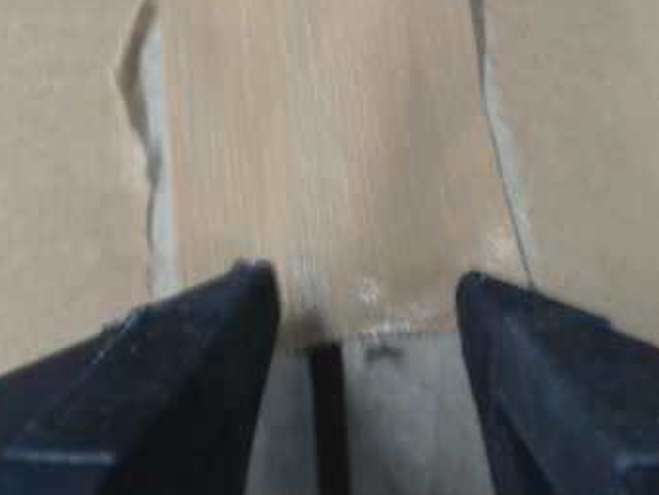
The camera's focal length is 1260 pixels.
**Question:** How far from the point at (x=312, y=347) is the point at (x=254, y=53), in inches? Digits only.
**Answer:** 2.0

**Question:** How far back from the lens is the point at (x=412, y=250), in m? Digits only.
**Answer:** 0.178

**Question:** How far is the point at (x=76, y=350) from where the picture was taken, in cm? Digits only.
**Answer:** 12.8

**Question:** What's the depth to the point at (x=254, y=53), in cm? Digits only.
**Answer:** 19.6

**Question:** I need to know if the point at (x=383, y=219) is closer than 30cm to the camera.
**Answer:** yes

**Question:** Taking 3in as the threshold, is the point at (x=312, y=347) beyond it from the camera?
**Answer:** yes

